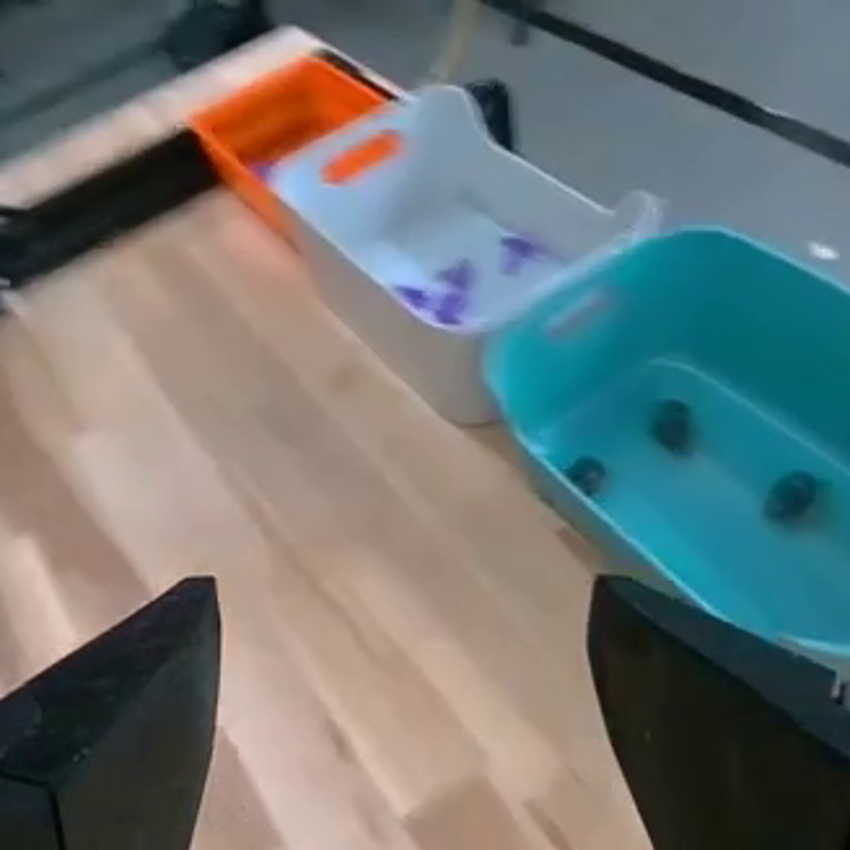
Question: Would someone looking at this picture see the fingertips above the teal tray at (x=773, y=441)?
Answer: No.

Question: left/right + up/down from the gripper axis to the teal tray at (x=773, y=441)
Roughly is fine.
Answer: The gripper should go 20 cm to the right and 8 cm down.

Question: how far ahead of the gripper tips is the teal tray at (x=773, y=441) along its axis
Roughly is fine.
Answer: 29 cm from the fingertips.

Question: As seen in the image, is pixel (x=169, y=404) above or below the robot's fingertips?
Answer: In the image, pixel (x=169, y=404) is above the robot's fingertips.

